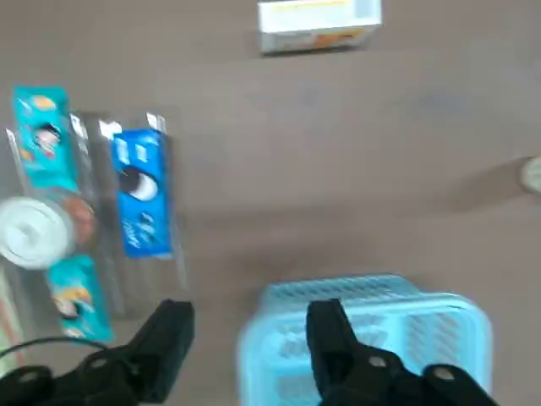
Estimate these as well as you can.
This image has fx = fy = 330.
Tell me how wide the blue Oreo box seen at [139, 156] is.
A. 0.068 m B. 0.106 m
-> A
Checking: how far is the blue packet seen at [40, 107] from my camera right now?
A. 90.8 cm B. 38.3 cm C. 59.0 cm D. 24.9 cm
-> B
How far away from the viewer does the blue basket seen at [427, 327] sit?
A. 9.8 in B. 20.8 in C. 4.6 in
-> B
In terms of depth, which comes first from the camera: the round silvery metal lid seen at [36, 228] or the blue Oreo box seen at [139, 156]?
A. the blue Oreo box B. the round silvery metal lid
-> B
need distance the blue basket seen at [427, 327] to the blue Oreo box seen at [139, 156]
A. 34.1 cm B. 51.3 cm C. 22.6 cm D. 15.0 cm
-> B
